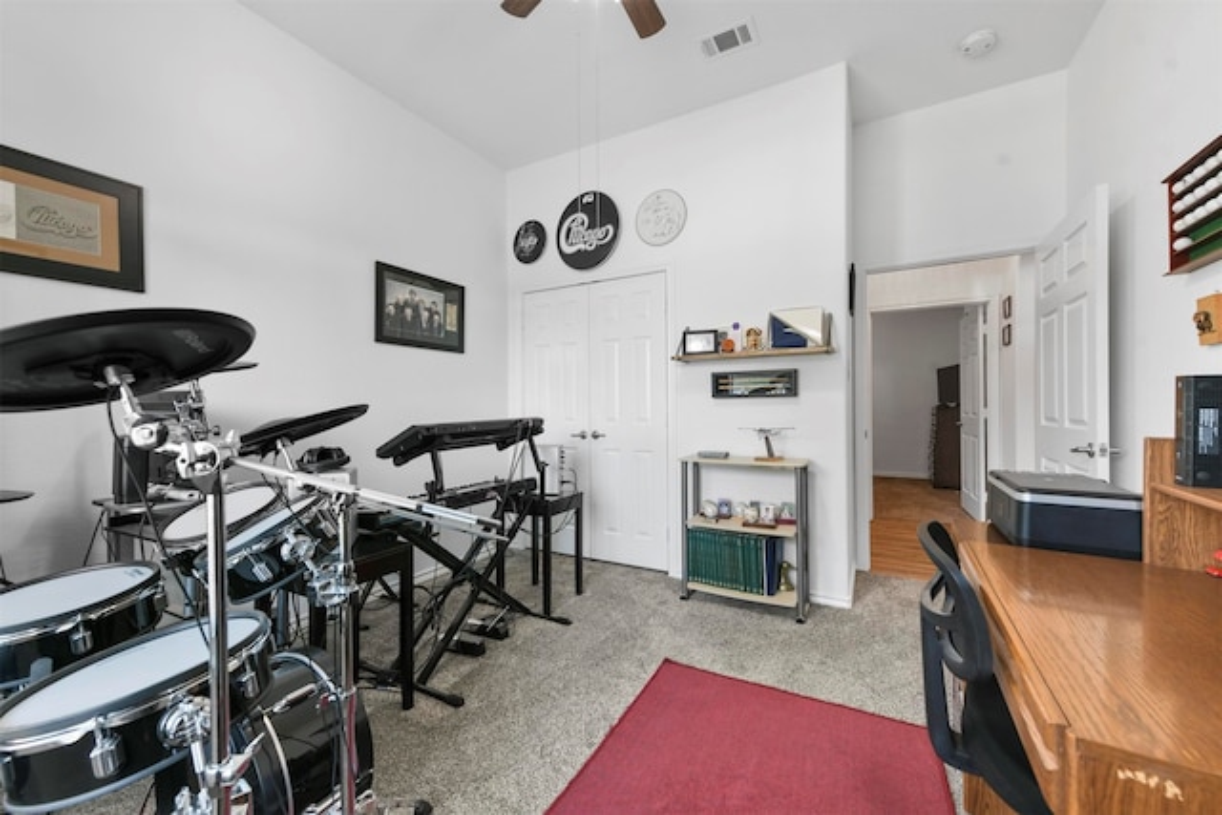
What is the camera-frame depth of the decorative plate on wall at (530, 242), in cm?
384.8
